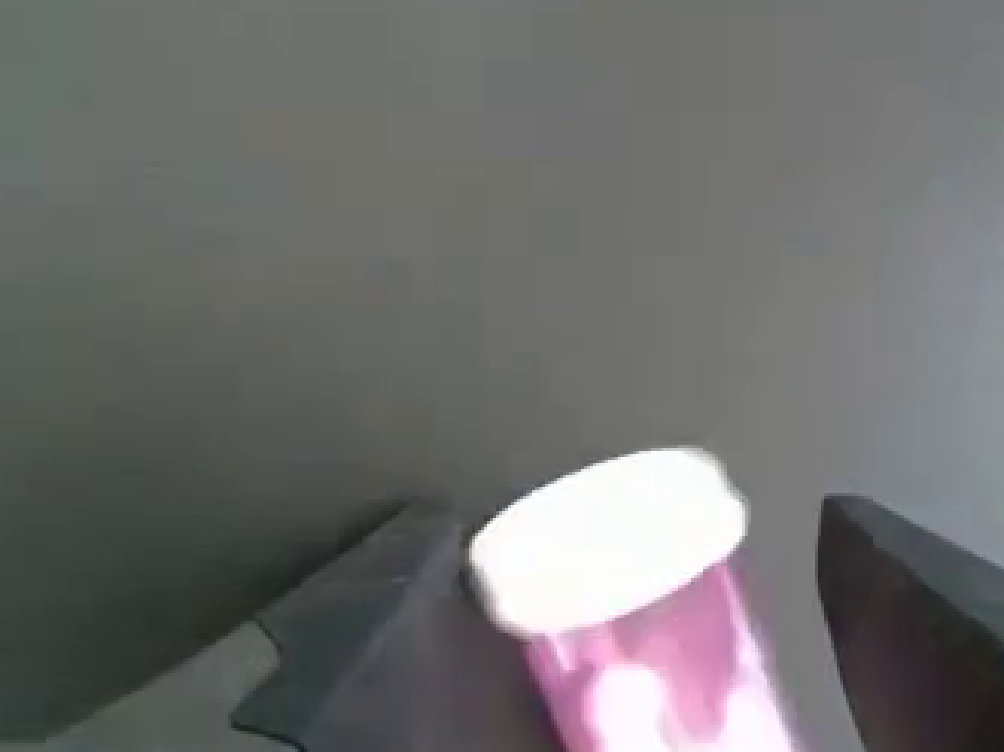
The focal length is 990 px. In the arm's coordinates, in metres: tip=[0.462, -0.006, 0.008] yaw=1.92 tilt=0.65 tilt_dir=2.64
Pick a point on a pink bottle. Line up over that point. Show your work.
Pink bottle: at (603, 552)
Spot straight below the gripper: (631, 547)
Gap right in the picture ≈ -0.006 m
Gap up in the picture ≈ 0.000 m
Picture right, in the arm's axes = (cos(yaw), sin(yaw)) = (cos(1.92), sin(1.92)) = (-0.342, 0.940)
Picture up, in the arm's axes = (-sin(yaw), cos(yaw)) = (-0.940, -0.342)
Move = gap right · picture right + gap up · picture up = -0.006 · (-0.342, 0.940) + 0.000 · (-0.940, -0.342) = (0.002, -0.006) m
Goal = tip + move = (0.462, -0.006) + (0.002, -0.006) = (0.464, -0.012) m
Length of the move = √(0.002² + (-0.006)²) = 0.006 m
Lined up already (within 0.02 m)? 0.006 < 0.02, so yes
